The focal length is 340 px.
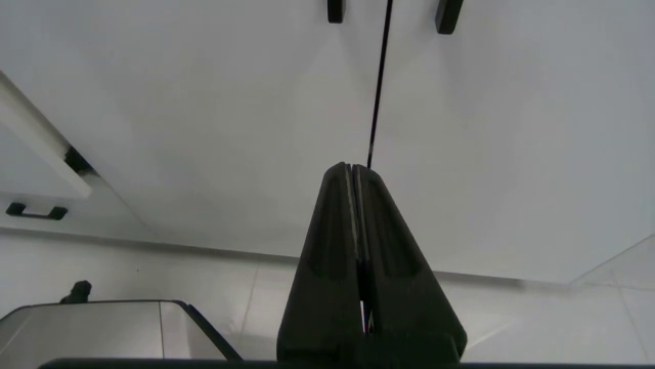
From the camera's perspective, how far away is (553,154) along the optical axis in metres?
0.381

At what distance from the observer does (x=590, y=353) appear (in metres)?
0.658

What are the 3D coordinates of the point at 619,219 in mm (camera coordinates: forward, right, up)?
(468, 414, -49)

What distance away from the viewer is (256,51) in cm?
29.8

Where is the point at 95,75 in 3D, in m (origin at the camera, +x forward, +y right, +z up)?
(0.334, -0.231, 0.110)

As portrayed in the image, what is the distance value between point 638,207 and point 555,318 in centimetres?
35.8

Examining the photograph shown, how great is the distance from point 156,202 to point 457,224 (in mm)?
508

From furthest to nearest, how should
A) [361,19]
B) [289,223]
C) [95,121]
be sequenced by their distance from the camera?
[289,223], [95,121], [361,19]

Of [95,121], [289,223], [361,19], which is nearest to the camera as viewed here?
[361,19]

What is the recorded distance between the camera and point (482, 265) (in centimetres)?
65.9

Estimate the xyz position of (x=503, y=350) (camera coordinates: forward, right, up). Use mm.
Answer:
(660, 351, -327)

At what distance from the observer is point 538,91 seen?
0.309 m

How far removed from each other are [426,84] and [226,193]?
0.342 metres

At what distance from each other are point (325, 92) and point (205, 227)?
0.422m

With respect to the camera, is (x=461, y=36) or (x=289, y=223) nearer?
(x=461, y=36)

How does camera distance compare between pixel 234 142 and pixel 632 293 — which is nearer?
pixel 234 142

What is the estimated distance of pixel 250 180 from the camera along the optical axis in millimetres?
485

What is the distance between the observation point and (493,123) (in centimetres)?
35.0

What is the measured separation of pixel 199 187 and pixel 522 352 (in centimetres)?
68.4

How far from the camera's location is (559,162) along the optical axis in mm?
392

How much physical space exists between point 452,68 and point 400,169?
16.1cm

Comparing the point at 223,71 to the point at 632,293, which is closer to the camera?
the point at 223,71

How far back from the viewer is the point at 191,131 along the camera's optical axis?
40.0 cm
